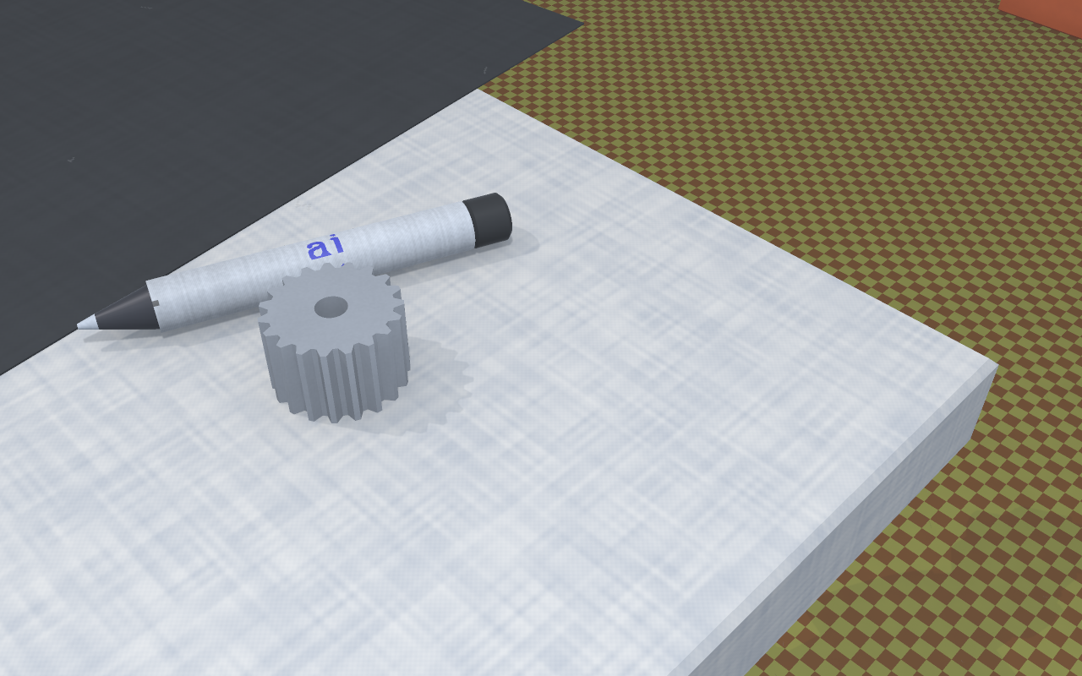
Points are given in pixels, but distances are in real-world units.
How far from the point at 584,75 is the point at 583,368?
1.715 meters

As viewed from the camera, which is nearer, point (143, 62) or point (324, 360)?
point (324, 360)

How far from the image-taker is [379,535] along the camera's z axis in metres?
0.219

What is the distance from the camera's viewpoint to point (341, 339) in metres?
0.232

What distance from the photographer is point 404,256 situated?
0.273m

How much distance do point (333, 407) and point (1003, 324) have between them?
136.1 centimetres

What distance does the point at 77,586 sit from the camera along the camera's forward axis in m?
0.210

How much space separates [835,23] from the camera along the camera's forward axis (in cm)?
205.7

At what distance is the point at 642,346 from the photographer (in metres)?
0.260

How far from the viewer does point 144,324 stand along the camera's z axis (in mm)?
256

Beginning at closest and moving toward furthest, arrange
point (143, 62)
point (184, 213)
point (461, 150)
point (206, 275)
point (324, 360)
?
point (324, 360)
point (206, 275)
point (184, 213)
point (461, 150)
point (143, 62)

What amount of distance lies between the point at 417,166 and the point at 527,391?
3.73 inches

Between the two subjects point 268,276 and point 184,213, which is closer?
point 268,276

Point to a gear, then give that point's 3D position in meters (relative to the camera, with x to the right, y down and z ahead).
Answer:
(336, 341), at (-0.042, 0.001, 0.231)

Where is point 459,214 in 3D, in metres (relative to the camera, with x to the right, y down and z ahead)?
(-0.020, -0.031, 0.277)

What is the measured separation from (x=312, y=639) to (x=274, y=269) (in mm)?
95

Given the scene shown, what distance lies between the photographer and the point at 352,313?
237 mm

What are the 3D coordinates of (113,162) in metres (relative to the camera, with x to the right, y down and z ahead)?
(-0.119, -0.049, 0.314)
